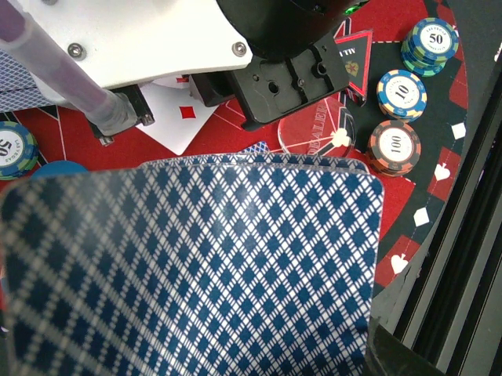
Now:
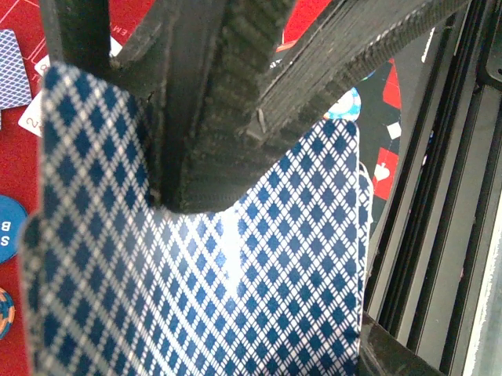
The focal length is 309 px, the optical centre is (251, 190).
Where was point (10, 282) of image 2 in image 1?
hidden
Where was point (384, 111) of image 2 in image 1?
[450, 110]
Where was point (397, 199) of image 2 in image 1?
[452, 203]
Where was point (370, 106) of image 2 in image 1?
[435, 105]
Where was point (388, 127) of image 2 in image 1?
[453, 127]
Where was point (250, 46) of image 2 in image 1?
moved
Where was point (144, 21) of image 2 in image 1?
moved
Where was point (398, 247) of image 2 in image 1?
[452, 251]
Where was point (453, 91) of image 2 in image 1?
out of view
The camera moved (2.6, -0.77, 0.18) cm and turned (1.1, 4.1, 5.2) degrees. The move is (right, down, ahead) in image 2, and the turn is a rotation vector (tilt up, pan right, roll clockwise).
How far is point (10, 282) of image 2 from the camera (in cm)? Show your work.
Same point in image 1: hidden, so can't triangulate
Depth by eye ≈ 20.1 cm
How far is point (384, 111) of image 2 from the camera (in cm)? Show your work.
Same point in image 1: (450, 110)
Lens distortion: small
Corrected for the turn = (450, 110) rotated by (-1.1, -4.1, -5.2) degrees = (412, 104)
Parallax in x = 412 - 384 = 28 px
Pixels from centre = 412 - 251 = 161 px
Depth = (focal length · move right - pixels from centre · move ahead) / parallax = (309 · 2.6 - 161 · 0.18) / 28 = (803.4 - 28.98) / 28 = 774.42 / 28 = 27.7 cm
